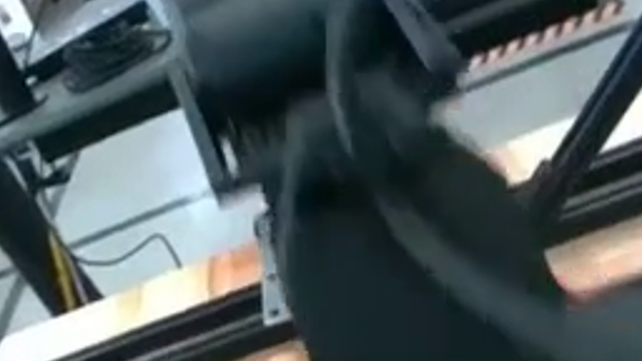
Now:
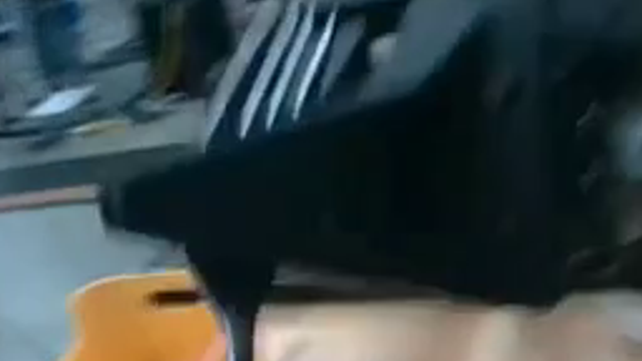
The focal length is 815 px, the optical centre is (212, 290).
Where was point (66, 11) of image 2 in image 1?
out of view
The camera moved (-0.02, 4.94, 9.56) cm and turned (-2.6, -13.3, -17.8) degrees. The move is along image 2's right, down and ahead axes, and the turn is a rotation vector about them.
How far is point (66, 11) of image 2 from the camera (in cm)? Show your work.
Same point in image 1: out of view, so can't triangulate
Depth ≈ 468.5 cm
